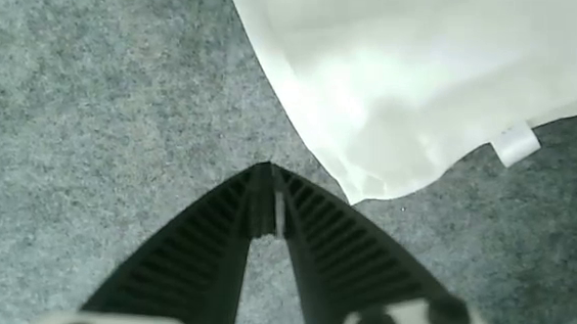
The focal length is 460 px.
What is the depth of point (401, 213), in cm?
18.8
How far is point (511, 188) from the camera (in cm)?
18.4
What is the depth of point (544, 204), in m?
0.188
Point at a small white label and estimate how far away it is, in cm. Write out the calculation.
Location: (516, 146)
Edges: (497, 154), (533, 133)
Span in pixels = √((533 - 497)² + (154 - 133)²) = 42 px
Real span ≈ 1.5 cm
Distance from the camera = focal length × real span / span in pixels = 460 × 1.5 / 42 = 16.4 cm
